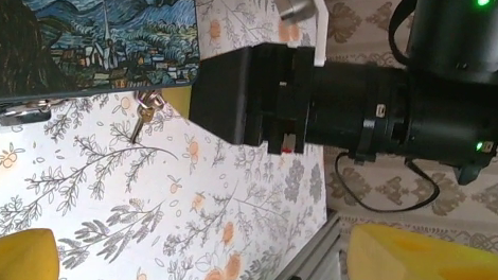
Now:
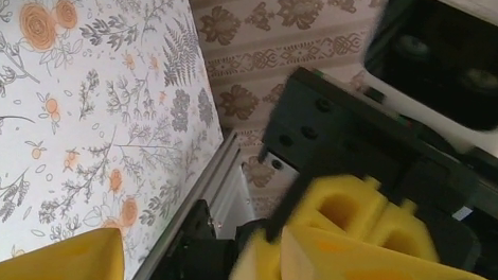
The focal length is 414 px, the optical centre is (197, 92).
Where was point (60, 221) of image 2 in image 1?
[178, 257]
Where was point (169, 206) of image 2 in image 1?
[267, 273]
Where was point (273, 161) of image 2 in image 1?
hidden
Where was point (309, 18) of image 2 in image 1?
hidden
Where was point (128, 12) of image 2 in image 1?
hidden
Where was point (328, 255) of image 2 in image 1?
on the gripper
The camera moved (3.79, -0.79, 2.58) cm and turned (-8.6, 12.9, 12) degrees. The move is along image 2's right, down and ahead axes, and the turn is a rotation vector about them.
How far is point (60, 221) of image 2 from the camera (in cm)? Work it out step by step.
In image 1: (178, 257)
Lens distortion: small
Corrected for the turn = (178, 257) rotated by (8.6, -12.9, -12) degrees = (114, 202)
Shift in x = 114 − 60 = 54 px
Pixels from centre = 114 − 197 = -83 px
Depth = (focal length × move right − pixels from centre × move ahead) ÷ shift = (414 × 3.79 − (-83) × 2.58) ÷ 54 = (1569.06 − (-214.14)) ÷ 54 = 1783.2 ÷ 54 = 33.0 cm
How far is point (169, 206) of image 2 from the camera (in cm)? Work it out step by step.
In image 1: (267, 273)
Lens distortion: small
Corrected for the turn = (267, 273) rotated by (8.6, -12.9, -12) degrees = (200, 193)
Shift in x = 200 − 169 = 31 px
Pixels from centre = 200 − 197 = 3 px
Depth = (focal length × move right − pixels from centre × move ahead) ÷ shift = (414 × 3.79 − 3 × 2.58) ÷ 31 = (1569.06 − 7.74) ÷ 31 = 1561.32 ÷ 31 = 50.4 cm
